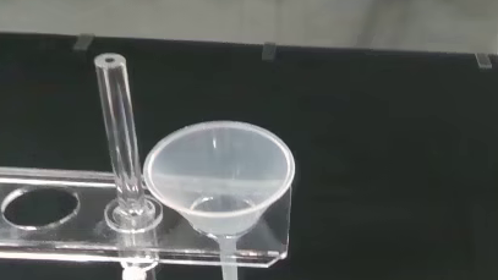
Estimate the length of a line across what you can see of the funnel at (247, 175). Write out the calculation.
True span ~ 7.7 cm
Opposite edges: (189, 222), (286, 145)
Span in the image = sqrt((286 - 189)**2 + (222 - 145)**2) = 124 px
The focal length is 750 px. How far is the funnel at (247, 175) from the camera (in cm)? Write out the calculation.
Depth = focal length * true span / span in the image = 750 * 7.7 / 124 = 46.6 cm
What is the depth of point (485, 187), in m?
0.82
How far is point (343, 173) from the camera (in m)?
0.82
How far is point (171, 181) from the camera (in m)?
0.47
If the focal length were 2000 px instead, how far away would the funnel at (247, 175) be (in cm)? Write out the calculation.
Depth = focal length * true span / span in the image = 2000 * 7.7 / 124 = 124.2 cm
